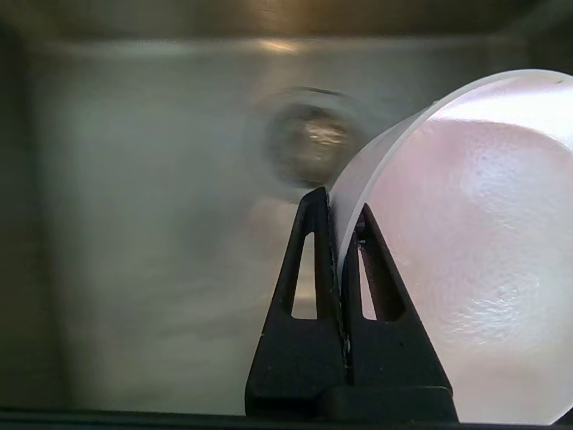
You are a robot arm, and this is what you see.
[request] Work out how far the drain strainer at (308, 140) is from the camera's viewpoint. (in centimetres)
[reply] Around 38.8 cm.
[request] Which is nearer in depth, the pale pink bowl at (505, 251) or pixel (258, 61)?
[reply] The pale pink bowl at (505, 251), it seems.
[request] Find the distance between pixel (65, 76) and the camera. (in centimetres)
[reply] Roughly 32.2 cm.
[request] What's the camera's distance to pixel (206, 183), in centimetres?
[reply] Somewhere near 36.4 cm.
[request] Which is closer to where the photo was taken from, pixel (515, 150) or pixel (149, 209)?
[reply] I'd say pixel (515, 150).
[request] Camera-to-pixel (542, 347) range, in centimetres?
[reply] Approximately 15.2 cm.
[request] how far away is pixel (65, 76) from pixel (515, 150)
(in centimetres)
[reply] That's roughly 33.2 cm.
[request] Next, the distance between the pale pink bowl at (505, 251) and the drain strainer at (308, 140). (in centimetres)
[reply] It's about 25.4 cm.
